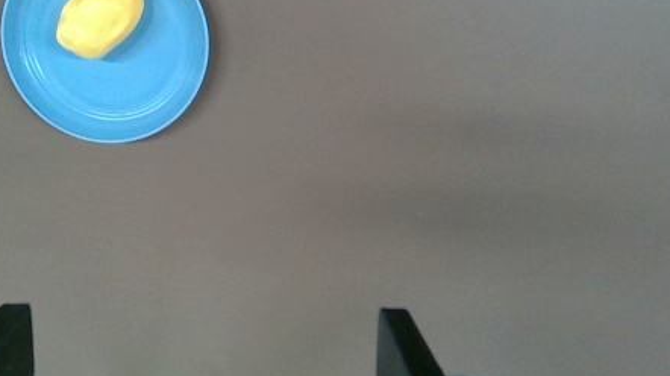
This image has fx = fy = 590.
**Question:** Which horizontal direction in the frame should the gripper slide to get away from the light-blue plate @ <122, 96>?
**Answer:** right

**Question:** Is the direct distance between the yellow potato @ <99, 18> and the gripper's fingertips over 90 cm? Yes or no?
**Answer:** no

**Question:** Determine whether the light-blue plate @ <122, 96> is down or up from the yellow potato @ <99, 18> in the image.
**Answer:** down

